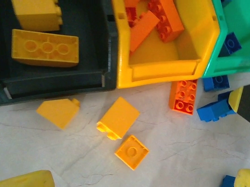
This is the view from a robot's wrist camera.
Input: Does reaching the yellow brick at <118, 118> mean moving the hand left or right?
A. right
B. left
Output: B. left
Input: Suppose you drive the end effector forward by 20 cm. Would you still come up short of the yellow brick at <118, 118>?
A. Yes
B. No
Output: B. No
